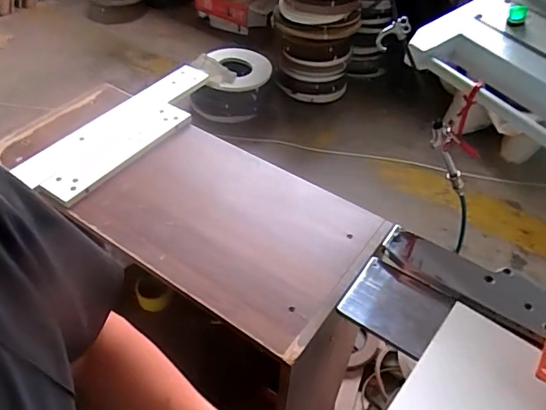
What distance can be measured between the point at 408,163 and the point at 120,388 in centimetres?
220.0

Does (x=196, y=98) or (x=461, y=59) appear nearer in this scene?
(x=461, y=59)

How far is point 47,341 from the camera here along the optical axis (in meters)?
0.257

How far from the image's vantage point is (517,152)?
2.532 metres

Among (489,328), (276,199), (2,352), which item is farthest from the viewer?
(276,199)

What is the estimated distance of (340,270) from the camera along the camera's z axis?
828mm

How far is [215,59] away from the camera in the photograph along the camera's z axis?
8.862 feet

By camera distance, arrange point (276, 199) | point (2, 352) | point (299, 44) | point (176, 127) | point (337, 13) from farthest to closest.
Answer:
1. point (299, 44)
2. point (337, 13)
3. point (176, 127)
4. point (276, 199)
5. point (2, 352)

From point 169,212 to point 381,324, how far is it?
43.8 centimetres

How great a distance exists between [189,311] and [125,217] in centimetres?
42.2

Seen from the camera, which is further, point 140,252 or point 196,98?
point 196,98

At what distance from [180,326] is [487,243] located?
150.0 centimetres

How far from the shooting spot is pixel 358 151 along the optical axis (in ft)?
8.416

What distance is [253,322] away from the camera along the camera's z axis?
29.52 inches

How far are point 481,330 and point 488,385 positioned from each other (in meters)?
0.079

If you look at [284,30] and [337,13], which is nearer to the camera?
[337,13]

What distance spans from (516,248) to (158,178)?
5.837 ft

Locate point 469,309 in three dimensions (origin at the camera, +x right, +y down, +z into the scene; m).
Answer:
(0.311, 0.166, 0.767)

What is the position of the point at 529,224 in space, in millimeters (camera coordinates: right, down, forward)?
(1170, 89, 2220)

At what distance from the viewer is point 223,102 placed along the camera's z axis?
8.614 feet

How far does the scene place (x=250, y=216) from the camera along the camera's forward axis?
3.037 ft

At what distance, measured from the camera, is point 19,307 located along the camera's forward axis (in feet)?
0.795

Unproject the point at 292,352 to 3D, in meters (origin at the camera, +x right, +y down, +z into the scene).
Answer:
(0.030, 0.222, 0.724)
